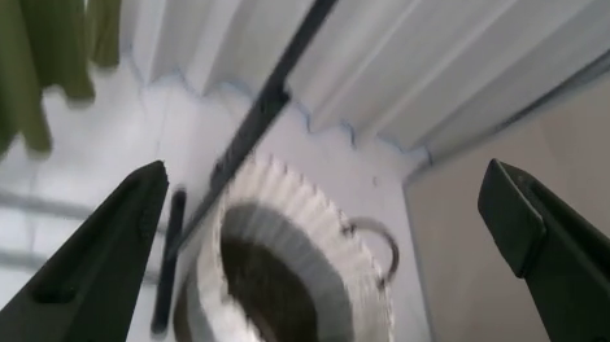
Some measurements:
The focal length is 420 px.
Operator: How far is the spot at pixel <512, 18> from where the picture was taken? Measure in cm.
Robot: around 117 cm
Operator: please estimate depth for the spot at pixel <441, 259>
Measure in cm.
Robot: around 143 cm
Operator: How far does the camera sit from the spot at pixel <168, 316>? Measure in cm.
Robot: around 103 cm
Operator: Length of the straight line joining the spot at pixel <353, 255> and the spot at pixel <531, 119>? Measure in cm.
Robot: around 78 cm
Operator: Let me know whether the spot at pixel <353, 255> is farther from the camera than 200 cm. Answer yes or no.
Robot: no
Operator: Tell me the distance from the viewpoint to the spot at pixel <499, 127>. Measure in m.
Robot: around 1.47 m
